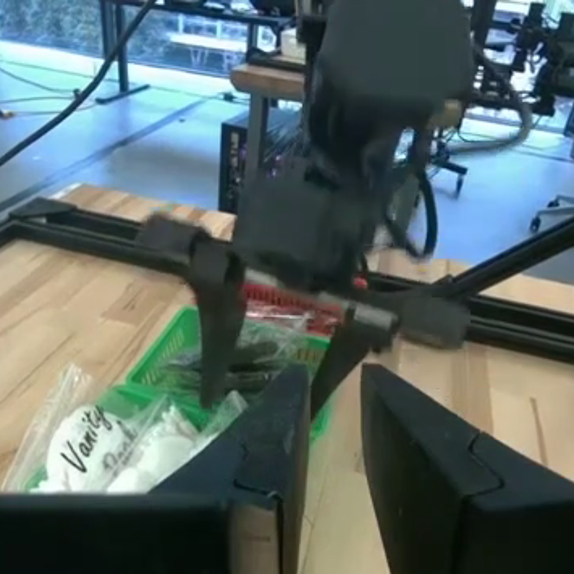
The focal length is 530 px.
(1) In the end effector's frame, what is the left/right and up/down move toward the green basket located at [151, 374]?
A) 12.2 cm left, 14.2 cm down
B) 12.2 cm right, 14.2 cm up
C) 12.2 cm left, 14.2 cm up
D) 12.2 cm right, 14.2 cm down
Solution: A
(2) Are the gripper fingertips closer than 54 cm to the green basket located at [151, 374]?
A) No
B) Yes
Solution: B
